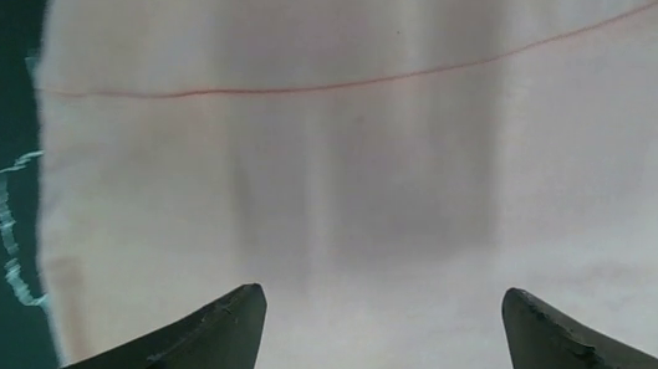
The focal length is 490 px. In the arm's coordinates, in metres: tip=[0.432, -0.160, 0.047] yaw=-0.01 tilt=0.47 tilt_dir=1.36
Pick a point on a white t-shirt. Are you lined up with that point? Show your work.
White t-shirt: at (393, 129)
Where the gripper would land: (374, 255)
Error right in the picture ~ 0.006 m
Error up in the picture ~ 0.046 m
Picture right, in the arm's axes = (cos(yaw), sin(yaw)) = (cos(-0.01), sin(-0.01)) = (1.000, -0.010)
Picture up, in the arm's axes = (-sin(yaw), cos(yaw)) = (0.010, 1.000)
Move = error right * picture right + error up * picture up = 0.006 * (1.000, -0.010) + 0.046 * (0.010, 1.000) = (0.006, 0.046) m
New position = tip + move = (0.432, -0.160) + (0.006, 0.046) = (0.438, -0.114) m
Length of the move = sqrt(0.006**2 + 0.046**2) = 0.046 m
Lined up (within 0.02 m)? 0.046 >= 0.02, so no
